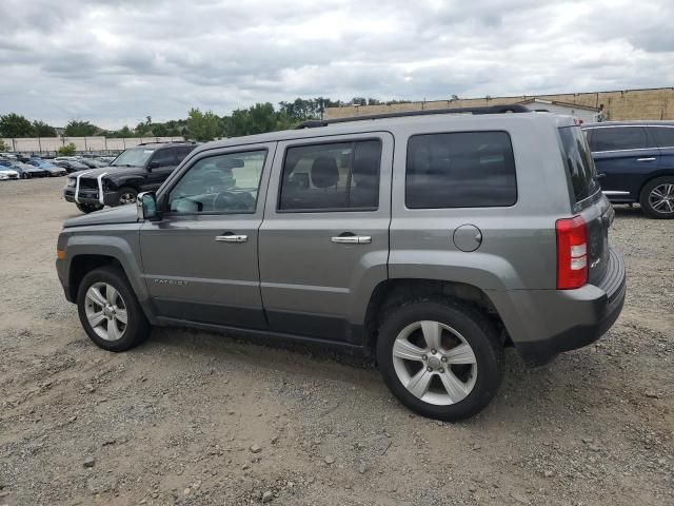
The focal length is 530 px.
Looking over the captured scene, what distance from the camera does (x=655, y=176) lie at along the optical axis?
31.6 feet

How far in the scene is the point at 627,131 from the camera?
10.0 m

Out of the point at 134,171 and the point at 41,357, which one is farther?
the point at 134,171

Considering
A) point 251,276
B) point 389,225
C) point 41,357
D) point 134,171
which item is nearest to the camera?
point 389,225

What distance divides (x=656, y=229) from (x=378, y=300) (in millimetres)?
7467

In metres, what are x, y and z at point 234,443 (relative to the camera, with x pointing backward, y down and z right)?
(-3.23, 1.16, -0.62)

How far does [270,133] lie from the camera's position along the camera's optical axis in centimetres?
395

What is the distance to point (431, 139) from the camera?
322 cm

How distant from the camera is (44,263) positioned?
8500 millimetres

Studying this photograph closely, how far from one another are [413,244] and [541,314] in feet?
2.67

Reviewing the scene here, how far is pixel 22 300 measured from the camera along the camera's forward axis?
6391 mm

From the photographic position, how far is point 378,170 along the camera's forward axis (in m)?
3.34

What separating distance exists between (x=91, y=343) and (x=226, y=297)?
1.82 metres

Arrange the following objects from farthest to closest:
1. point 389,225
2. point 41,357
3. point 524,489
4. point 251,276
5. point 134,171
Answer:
point 134,171, point 41,357, point 251,276, point 389,225, point 524,489

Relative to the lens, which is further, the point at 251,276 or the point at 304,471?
the point at 251,276

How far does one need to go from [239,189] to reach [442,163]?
1582 mm

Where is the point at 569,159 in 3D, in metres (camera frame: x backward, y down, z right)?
(-3.01, -0.53, 1.32)

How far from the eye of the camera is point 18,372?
4.38 metres

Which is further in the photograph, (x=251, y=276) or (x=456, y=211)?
(x=251, y=276)

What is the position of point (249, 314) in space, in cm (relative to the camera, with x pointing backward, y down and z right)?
(-392, 45, -65)

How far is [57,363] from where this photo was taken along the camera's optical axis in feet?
14.9

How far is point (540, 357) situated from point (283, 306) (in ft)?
5.58

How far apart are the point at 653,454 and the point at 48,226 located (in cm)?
1308
